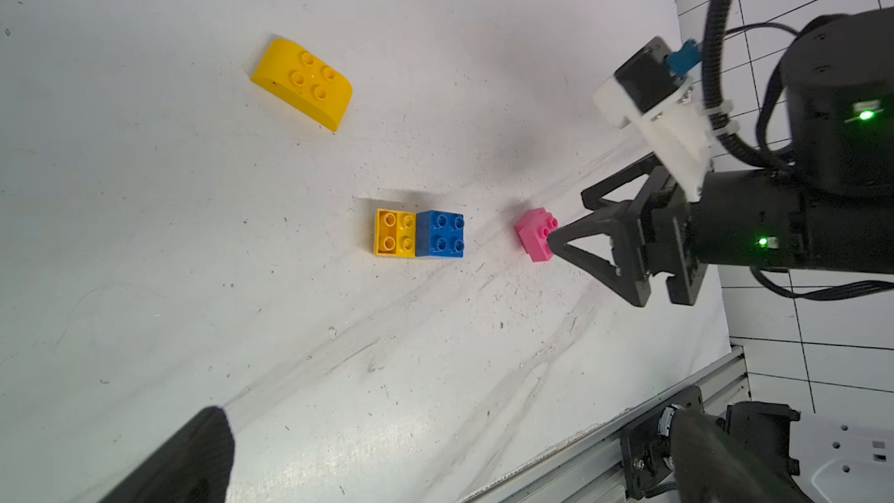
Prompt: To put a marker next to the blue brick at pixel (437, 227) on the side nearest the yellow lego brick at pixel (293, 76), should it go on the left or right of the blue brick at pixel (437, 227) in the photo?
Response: left

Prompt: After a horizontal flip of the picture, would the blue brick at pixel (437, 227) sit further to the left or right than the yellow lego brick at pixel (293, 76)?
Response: left

